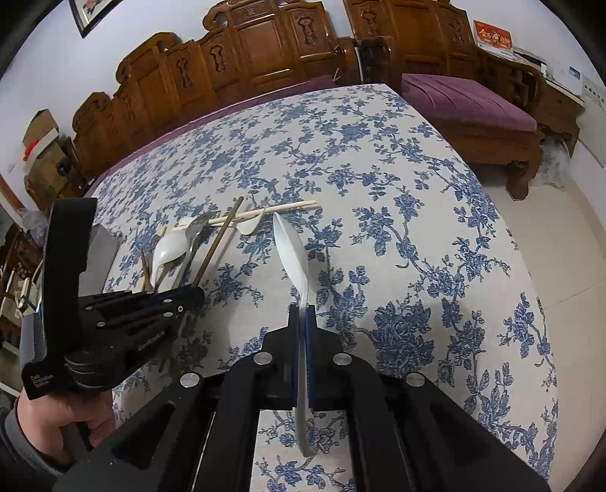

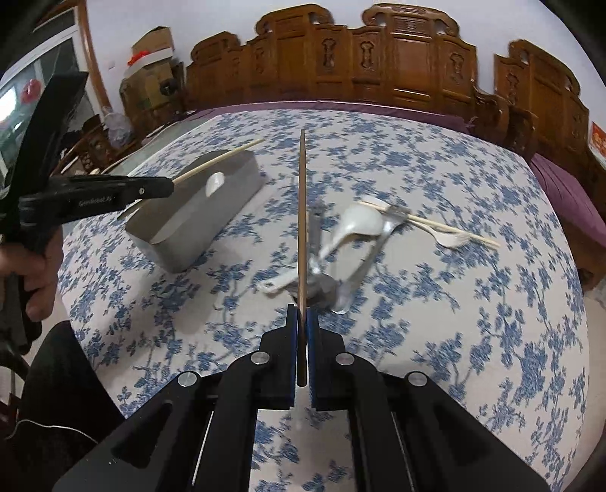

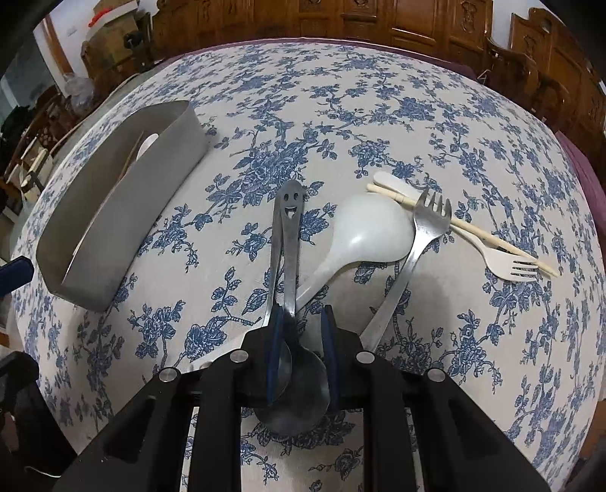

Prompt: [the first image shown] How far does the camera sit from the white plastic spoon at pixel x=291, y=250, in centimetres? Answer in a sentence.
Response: The distance from the camera to the white plastic spoon at pixel x=291, y=250 is 15.1 cm.

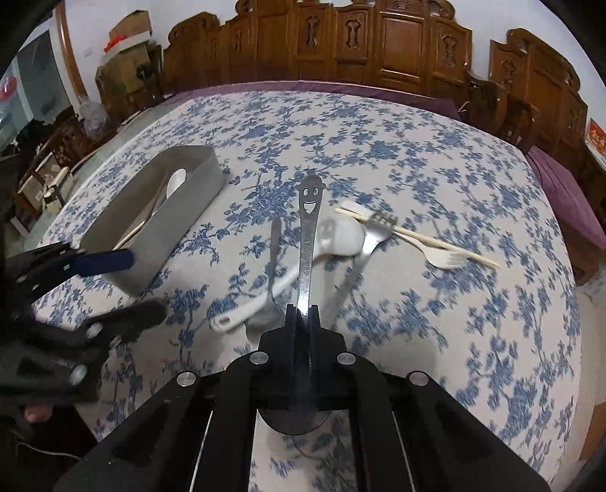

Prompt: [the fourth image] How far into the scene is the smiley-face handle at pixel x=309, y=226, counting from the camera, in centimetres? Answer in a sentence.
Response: The estimated depth of the smiley-face handle at pixel x=309, y=226 from the camera is 14.7 cm.

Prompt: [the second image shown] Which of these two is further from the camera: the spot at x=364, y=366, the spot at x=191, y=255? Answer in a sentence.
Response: Given the spot at x=364, y=366 and the spot at x=191, y=255, the farther one from the lens is the spot at x=191, y=255.

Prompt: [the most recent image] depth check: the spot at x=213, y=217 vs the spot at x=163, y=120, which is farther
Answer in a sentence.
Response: Looking at the spot at x=213, y=217 and the spot at x=163, y=120, the one further back is the spot at x=163, y=120.

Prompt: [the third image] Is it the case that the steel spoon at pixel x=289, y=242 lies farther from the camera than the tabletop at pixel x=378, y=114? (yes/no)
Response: no

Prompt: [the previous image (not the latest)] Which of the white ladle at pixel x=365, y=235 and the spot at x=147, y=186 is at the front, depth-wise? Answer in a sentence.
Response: Between the white ladle at pixel x=365, y=235 and the spot at x=147, y=186, the one that comes first in depth is the white ladle at pixel x=365, y=235.

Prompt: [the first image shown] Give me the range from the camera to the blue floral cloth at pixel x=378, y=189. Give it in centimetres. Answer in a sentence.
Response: From where the picture was taken, the blue floral cloth at pixel x=378, y=189 is about 24.0 cm away.

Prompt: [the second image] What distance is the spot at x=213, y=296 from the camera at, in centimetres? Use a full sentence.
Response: The distance from the camera to the spot at x=213, y=296 comes out to 23.4 cm.

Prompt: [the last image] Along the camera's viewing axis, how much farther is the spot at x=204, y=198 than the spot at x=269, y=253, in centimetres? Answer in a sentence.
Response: The extra depth of the spot at x=204, y=198 over the spot at x=269, y=253 is 3.9 cm.

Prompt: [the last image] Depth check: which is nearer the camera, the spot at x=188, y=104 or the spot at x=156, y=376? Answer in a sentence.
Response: Of the spot at x=188, y=104 and the spot at x=156, y=376, the one in front from the camera's view is the spot at x=156, y=376.

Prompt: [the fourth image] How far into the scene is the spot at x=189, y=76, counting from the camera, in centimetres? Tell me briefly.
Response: The depth of the spot at x=189, y=76 is 119.4 cm.

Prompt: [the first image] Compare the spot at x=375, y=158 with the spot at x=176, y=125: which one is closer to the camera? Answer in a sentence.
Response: Checking the spot at x=375, y=158 against the spot at x=176, y=125, the one with less depth is the spot at x=375, y=158.

